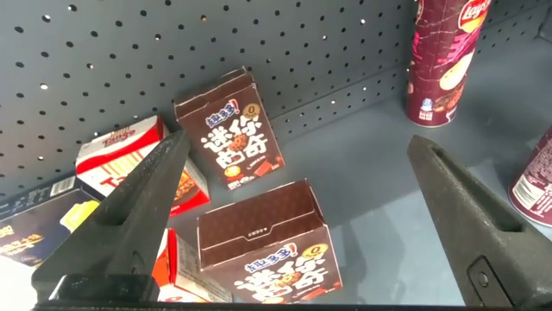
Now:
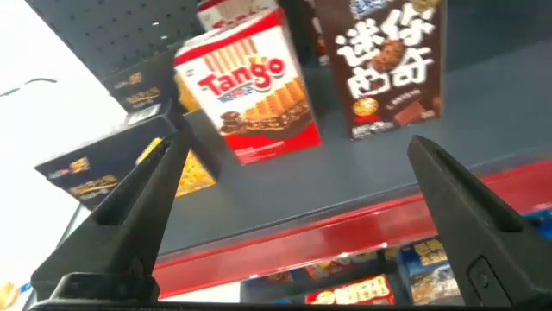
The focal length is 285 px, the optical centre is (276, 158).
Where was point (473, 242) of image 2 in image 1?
on the gripper
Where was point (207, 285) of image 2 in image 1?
out of view
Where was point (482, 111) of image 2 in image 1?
[374, 281]
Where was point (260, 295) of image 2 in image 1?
out of view
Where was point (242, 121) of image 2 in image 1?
out of view
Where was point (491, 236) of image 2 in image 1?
on the gripper
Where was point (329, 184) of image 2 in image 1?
out of view
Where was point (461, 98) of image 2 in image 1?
[357, 261]
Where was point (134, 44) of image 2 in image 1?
out of view
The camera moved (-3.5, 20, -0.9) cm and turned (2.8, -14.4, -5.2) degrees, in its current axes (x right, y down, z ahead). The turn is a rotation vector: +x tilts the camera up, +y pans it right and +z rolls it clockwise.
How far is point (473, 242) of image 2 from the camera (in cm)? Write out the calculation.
Same point in image 1: it moves with the camera, so can't triangulate
Estimated depth: about 8.0 cm
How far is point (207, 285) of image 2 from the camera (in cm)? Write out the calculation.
Same point in image 1: out of view, so can't triangulate
Estimated depth: about 28.6 cm
